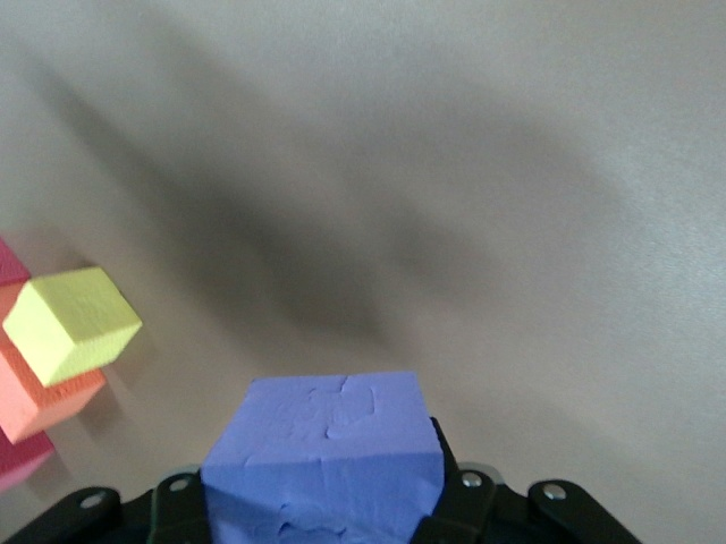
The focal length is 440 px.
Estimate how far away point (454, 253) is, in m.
0.255
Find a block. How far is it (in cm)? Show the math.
Position in the image: (321, 458)
Edges: (205, 457), (442, 457)
Span in the image = 442 - 205 = 237 px
True span ≈ 6.3 cm
Distance from the camera = focal length × true span / span in the image = 440 × 6.3 / 237 = 11.7 cm
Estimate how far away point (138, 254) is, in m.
0.357
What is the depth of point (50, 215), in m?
0.389
